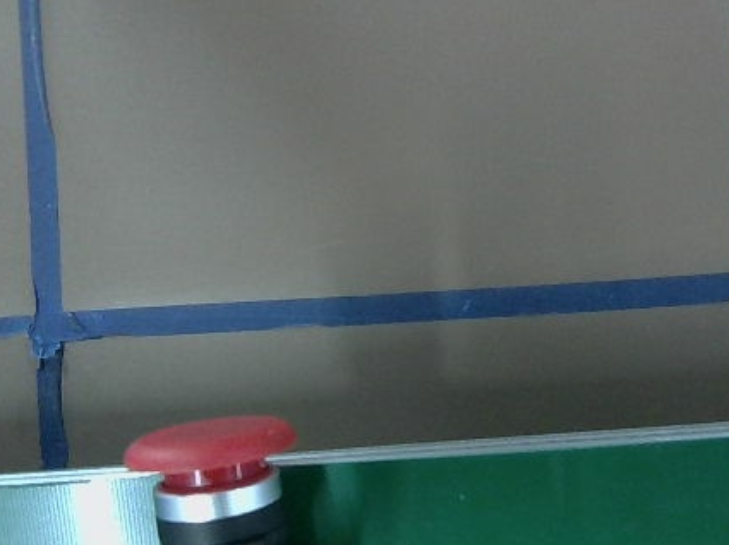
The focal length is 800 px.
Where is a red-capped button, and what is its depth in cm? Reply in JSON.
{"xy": [218, 453], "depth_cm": 19.3}
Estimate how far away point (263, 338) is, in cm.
27.4
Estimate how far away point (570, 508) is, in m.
0.205
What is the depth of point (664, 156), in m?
0.269
